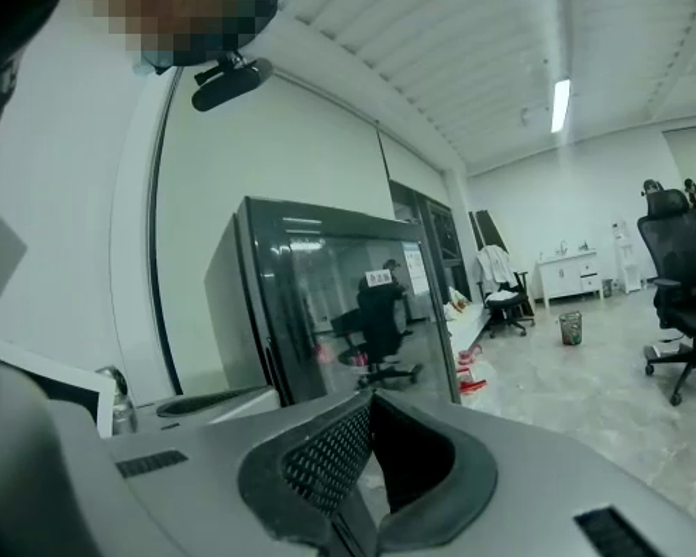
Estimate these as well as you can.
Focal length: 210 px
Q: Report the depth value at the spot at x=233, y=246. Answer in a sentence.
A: The camera is separated from the spot at x=233, y=246 by 25.0 cm.
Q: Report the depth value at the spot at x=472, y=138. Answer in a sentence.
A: The camera is separated from the spot at x=472, y=138 by 273.2 cm.
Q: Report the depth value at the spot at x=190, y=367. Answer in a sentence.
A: The camera is separated from the spot at x=190, y=367 by 68.7 cm.
